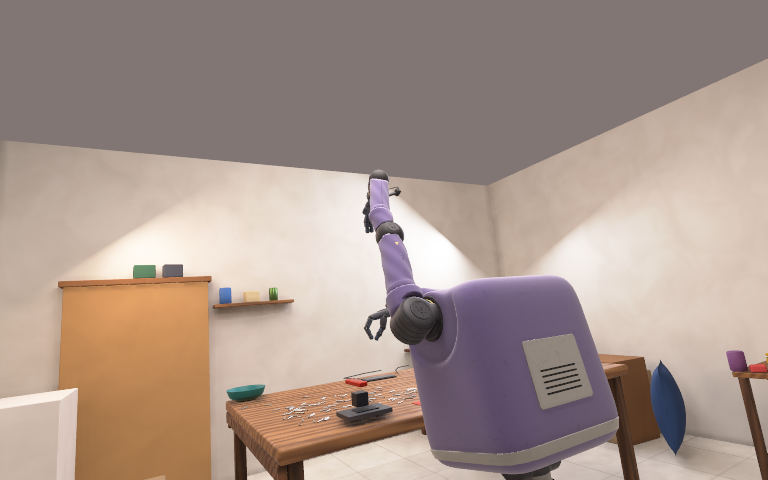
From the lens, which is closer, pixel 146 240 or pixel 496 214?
pixel 146 240

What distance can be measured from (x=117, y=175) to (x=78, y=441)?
1858 mm

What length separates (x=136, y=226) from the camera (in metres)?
3.120

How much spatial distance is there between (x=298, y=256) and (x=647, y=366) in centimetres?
310.0

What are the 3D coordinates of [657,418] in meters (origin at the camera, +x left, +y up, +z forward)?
(-1.819, -1.187, 2.718)

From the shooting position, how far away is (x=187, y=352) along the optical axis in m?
3.017

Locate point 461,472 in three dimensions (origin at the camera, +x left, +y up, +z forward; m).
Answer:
(-0.535, -1.604, 2.821)

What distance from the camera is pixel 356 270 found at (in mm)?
3937

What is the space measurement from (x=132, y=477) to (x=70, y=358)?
0.890 metres

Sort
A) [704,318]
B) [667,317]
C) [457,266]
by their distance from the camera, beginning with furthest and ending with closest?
[457,266] → [667,317] → [704,318]

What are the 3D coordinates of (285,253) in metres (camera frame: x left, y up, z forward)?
(0.876, -0.120, 3.635)

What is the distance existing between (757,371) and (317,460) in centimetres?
301.8

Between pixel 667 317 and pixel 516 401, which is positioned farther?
pixel 667 317

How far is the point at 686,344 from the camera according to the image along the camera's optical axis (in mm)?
3135

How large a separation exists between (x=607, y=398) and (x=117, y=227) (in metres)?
3.300

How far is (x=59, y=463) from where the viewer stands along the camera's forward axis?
6.747ft

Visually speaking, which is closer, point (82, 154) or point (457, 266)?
point (82, 154)

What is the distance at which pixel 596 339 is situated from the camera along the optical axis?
12.383ft

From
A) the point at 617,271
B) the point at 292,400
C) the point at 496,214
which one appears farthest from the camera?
the point at 496,214

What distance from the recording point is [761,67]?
2.755 metres

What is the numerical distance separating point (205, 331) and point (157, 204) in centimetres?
107.1

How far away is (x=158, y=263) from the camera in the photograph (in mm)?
3141

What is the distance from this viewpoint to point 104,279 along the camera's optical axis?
9.694 ft
